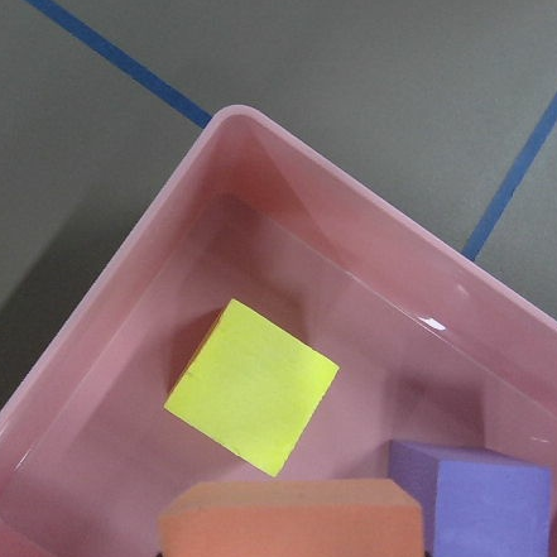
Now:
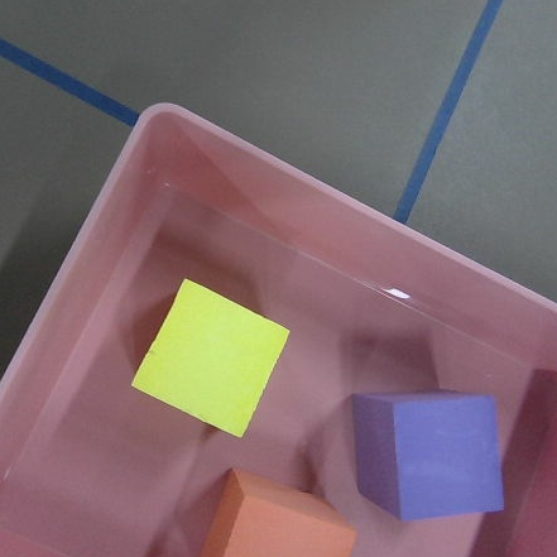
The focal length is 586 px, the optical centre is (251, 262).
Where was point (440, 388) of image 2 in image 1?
[486, 448]
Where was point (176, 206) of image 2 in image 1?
[232, 214]
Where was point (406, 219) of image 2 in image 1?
[473, 258]
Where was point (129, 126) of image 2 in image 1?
[197, 125]
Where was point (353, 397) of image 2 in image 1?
[392, 443]
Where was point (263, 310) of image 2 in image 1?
[310, 338]
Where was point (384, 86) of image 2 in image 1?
[467, 117]
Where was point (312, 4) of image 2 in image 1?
[402, 22]
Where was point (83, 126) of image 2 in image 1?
[149, 119]
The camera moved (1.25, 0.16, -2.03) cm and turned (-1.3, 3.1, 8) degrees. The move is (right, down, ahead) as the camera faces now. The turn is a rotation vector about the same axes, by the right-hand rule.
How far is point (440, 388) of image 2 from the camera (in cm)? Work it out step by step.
Same point in image 1: (486, 448)
Lens distortion: small
With the camera's turn undone = (486, 448) rotated by (1.3, -3.1, -8) degrees = (471, 399)
Disparity in x = 471 − 440 = 31 px
Pixels from centre = 471 − 251 = 220 px
Depth = (focal length × move right − pixels from centre × move ahead) ÷ disparity = (586 × 1.25 − 220 × (-2.03)) ÷ 31 = (732.5 − (-446.6)) ÷ 31 = 1179.1 ÷ 31 = 38.0 cm
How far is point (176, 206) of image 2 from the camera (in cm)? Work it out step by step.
Same point in image 1: (232, 214)
Lens distortion: small
With the camera's turn undone = (232, 214) rotated by (1.3, -3.1, -8) degrees = (193, 206)
Disparity in x = 193 − 176 = 17 px
Pixels from centre = 193 − 251 = -58 px
Depth = (focal length × move right − pixels from centre × move ahead) ÷ disparity = (586 × 1.25 − (-58) × (-2.03)) ÷ 17 = (732.5 − 117.74) ÷ 17 = 614.76 ÷ 17 = 36.2 cm
